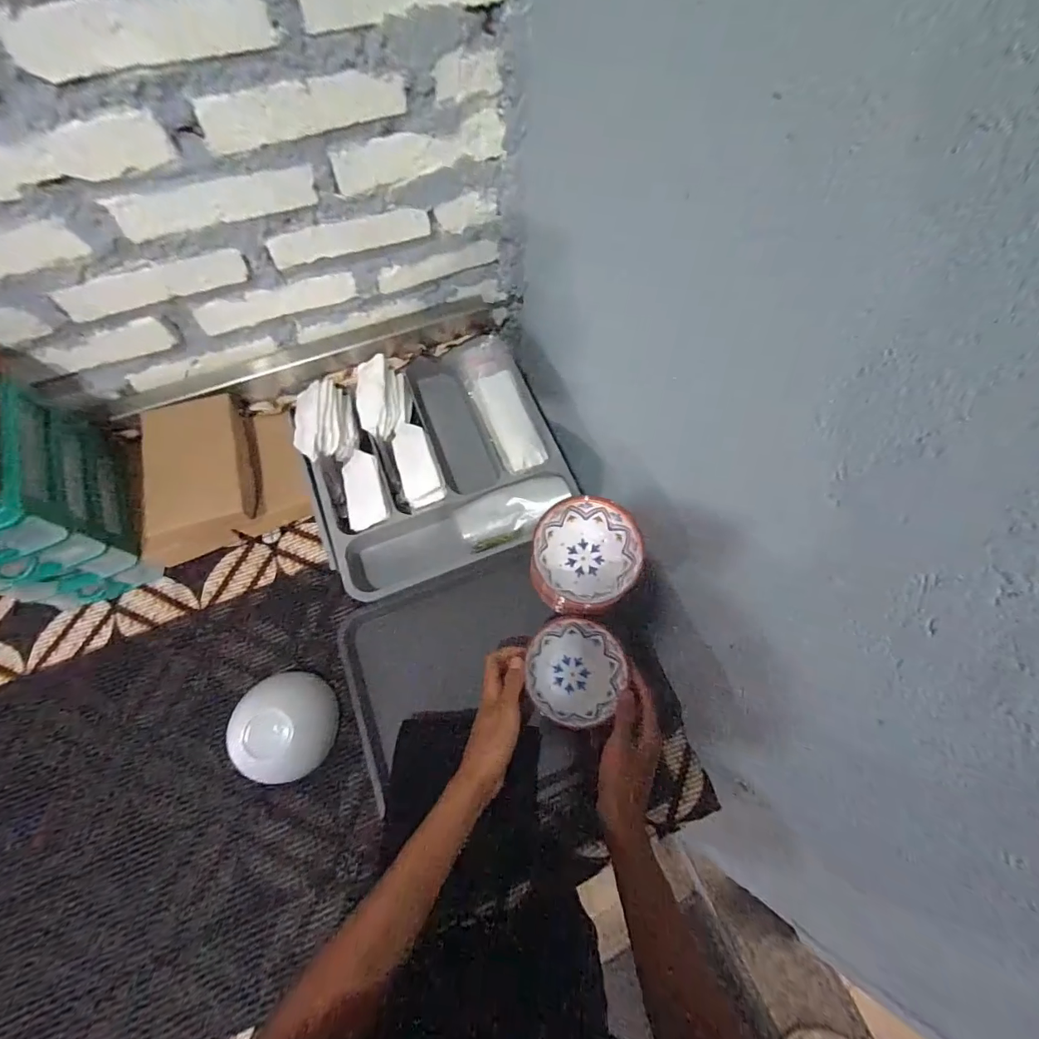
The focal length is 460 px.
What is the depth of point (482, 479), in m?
0.623
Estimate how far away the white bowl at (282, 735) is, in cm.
53.6
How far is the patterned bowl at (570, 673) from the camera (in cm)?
54.1
